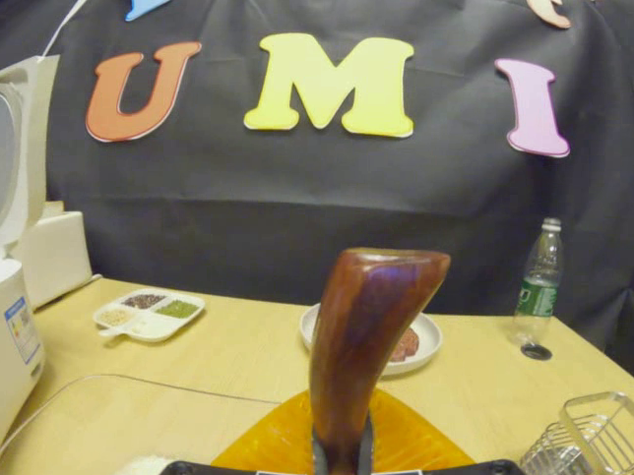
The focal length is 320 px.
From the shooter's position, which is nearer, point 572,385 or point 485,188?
point 572,385

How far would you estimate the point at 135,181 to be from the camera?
61.6 centimetres

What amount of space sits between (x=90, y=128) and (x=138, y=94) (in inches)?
5.72

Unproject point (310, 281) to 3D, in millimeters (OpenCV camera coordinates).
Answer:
(-13, 101, 628)

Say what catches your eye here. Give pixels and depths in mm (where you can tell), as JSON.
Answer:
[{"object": "orange mat", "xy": [401, 440], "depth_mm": 83}, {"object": "brown wooden spoon", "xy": [365, 326], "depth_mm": 72}, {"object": "wire chopstick holder", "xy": [594, 449]}, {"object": "divided white tray", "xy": [151, 312], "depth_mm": 433}, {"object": "white box", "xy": [50, 257]}, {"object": "plastic bottle", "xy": [540, 283], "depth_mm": 375}]

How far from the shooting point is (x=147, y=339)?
1.192 feet

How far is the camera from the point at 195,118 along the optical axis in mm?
609

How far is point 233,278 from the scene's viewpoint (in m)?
0.638

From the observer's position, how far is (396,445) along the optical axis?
3.13 inches

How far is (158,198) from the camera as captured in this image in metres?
0.627

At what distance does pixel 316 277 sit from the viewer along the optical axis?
62.6 centimetres

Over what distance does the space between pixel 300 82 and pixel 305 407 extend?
676 millimetres

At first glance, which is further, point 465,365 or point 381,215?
point 381,215

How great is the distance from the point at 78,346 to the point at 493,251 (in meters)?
0.784

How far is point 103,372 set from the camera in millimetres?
279

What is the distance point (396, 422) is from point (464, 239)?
58.1cm

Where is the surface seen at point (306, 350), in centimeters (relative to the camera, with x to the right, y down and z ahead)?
(-1.5, 16.8, 38.9)
